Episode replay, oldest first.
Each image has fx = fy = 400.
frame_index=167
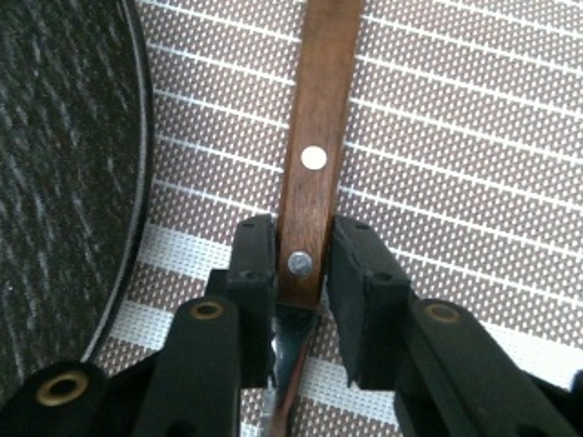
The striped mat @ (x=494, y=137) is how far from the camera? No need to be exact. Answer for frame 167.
I'd say 12 cm.
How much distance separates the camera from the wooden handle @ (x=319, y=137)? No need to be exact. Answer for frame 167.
Approximately 9 cm.
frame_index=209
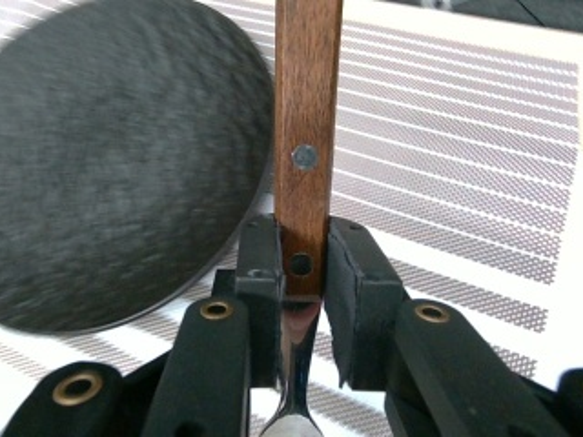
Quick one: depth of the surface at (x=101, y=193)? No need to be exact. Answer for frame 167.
10 cm or so.
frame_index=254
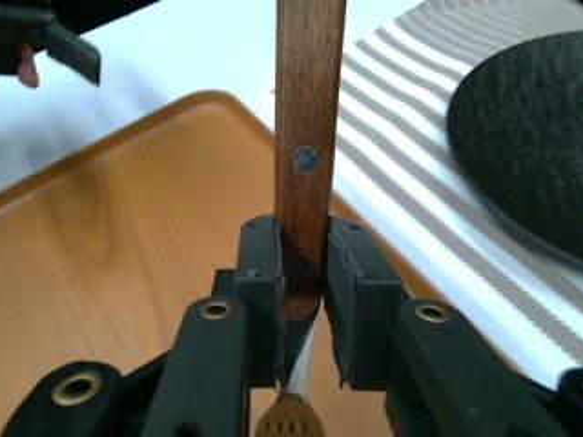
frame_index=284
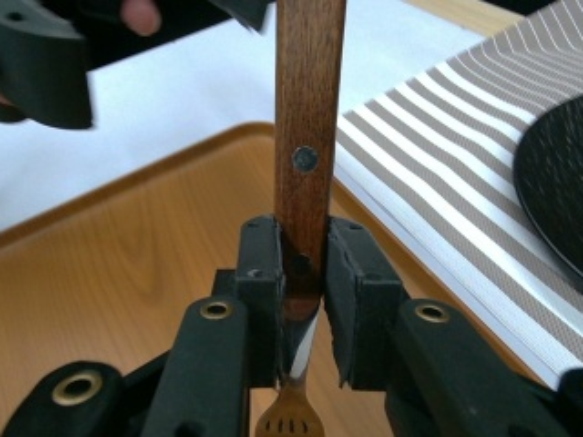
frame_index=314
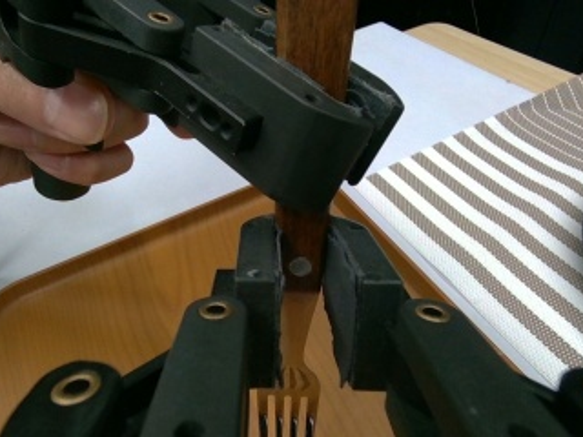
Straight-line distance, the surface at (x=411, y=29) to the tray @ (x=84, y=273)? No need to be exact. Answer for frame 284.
Around 39 cm, point to point.
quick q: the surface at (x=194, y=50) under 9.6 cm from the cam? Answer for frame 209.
no
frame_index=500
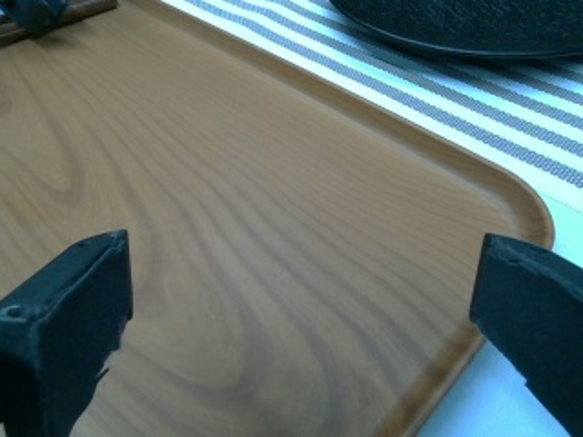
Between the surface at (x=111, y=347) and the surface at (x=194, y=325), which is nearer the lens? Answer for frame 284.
That would be the surface at (x=194, y=325).
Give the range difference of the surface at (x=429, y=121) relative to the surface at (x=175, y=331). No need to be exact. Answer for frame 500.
By about 9 cm.
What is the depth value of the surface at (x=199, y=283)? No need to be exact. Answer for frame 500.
15 cm or so.
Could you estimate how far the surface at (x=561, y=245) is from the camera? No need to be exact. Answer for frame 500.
That's 17 cm.
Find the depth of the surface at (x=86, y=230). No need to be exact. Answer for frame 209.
The camera is 21 cm from the surface at (x=86, y=230).
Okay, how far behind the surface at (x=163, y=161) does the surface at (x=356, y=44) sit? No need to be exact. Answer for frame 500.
Approximately 8 cm.
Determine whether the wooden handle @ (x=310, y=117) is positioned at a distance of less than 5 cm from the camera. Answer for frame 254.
no
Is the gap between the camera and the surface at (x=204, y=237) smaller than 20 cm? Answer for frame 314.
no
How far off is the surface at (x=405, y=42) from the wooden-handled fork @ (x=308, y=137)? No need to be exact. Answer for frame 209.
Somewhere around 19 cm.
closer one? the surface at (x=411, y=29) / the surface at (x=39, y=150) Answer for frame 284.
The nearer one is the surface at (x=39, y=150).
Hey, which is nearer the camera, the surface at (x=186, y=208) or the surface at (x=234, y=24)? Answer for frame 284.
The surface at (x=186, y=208) is in front.
